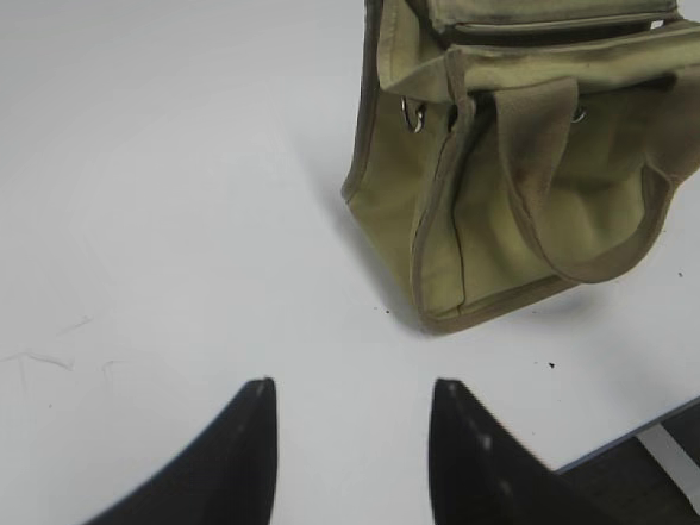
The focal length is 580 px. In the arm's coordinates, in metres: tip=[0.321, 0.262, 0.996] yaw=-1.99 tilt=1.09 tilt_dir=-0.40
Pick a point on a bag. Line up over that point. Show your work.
Bag: at (497, 214)
Spot straight below the gripper: below the picture
Gap right in the picture ≈ 0.079 m
Gap up in the picture ≈ 0.191 m
Picture right, in the arm's axes = (cos(yaw), sin(yaw)) = (cos(-1.99), sin(-1.99)) = (-0.407, -0.913)
Picture up, in the arm's axes = (-sin(yaw), cos(yaw)) = (0.913, -0.407)
Move = gap right × picture right + gap up × picture up = 0.079 × (-0.407, -0.913) + 0.191 × (0.913, -0.407) = (0.142, -0.150) m
Goal = tip + move = (0.321, 0.262) + (0.142, -0.150) = (0.463, 0.112) m
Distance to move = √(0.142² + (-0.150)²) = 0.207 m
Lined up before moving (within 0.02 m)? 0.207 ≥ 0.02, so no
